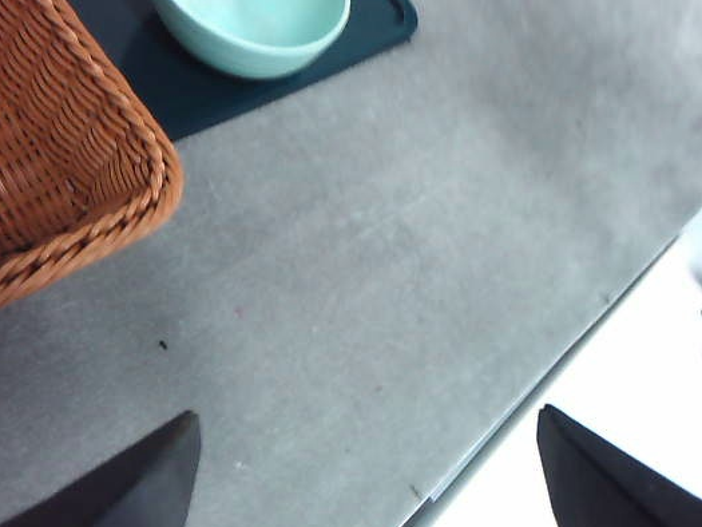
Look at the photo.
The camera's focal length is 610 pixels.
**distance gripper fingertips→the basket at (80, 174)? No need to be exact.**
It's 0.25 m.

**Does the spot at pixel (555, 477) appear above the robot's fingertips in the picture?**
No.

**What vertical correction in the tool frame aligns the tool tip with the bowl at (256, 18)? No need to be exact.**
It's 0.09 m up in the gripper's frame.

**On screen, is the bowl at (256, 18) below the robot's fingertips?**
No.

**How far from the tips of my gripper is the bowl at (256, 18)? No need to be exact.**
Around 0.36 m to the bowl.

